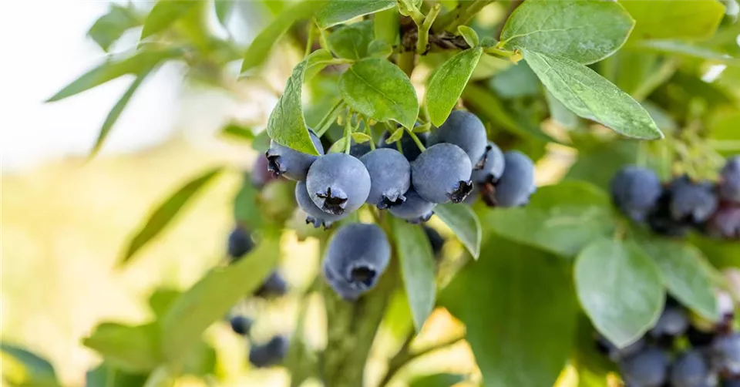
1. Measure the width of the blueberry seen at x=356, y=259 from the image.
1.4 cm
